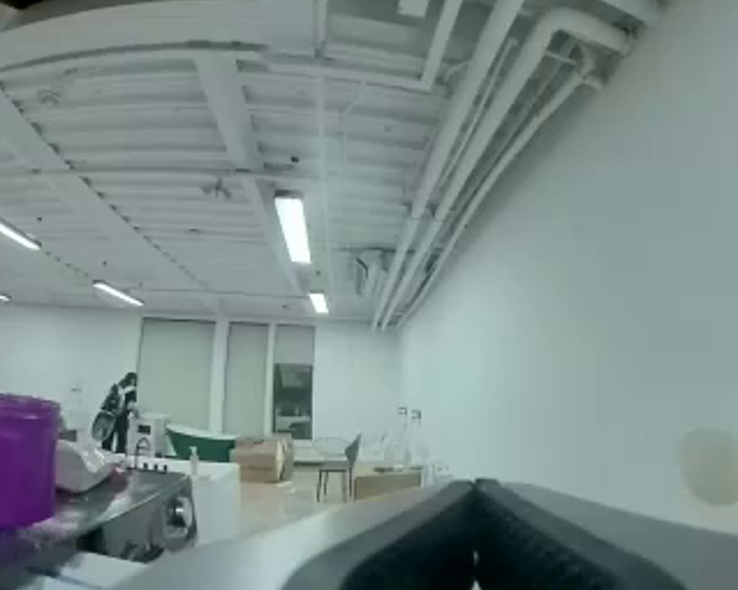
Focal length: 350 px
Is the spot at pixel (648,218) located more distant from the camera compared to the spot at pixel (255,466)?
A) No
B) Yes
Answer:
A
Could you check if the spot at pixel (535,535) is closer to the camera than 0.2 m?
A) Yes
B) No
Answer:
A
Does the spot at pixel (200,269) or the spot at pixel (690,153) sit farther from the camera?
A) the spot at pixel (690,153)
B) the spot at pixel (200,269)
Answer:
B
